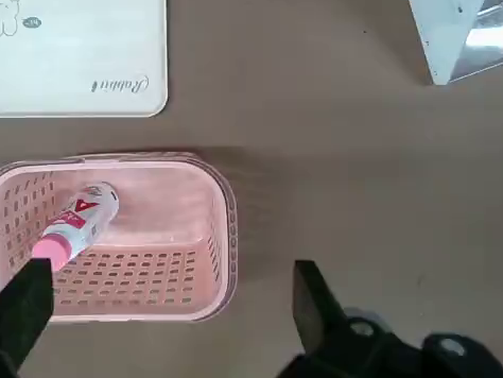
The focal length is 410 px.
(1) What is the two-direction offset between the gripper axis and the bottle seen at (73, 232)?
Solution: left 14.0 centimetres, down 10.5 centimetres
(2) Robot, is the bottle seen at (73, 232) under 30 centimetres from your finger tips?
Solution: no
